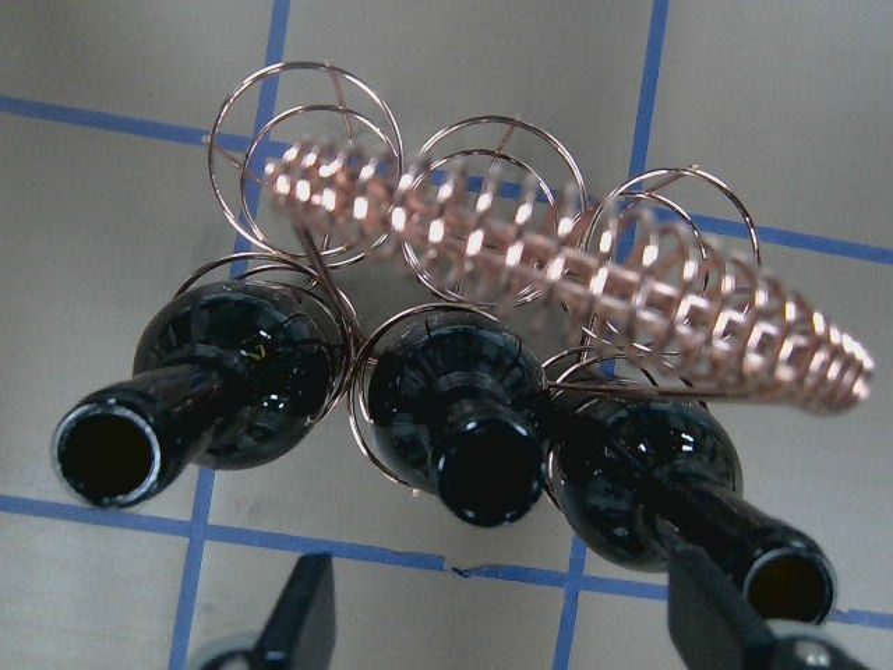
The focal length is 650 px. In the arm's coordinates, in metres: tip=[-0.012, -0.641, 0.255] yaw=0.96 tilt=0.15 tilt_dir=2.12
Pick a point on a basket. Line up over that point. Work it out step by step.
Basket: at (558, 272)
Spot straight below the gripper: (447, 446)
Gap right in the image ≈ 0.000 m
Gap up in the image ≈ 0.064 m
Image right, in the arm's axes = (cos(yaw), sin(yaw)) = (cos(0.96), sin(0.96)) = (0.574, 0.819)
Image up, in the arm's axes = (-sin(yaw), cos(yaw)) = (-0.819, 0.574)
Move = gap right × image right + gap up × image up = 0.000 × (0.574, 0.819) + 0.064 × (-0.819, 0.574) = (-0.052, 0.037) m
Target = tip + move = (-0.012, -0.641) + (-0.052, 0.037) = (-0.064, -0.604) m
Distance to move = √((-0.052)² + 0.037²) = 0.064 m
Lined up to begin with (within 0.02 m)? 0.064 ≥ 0.02, so no
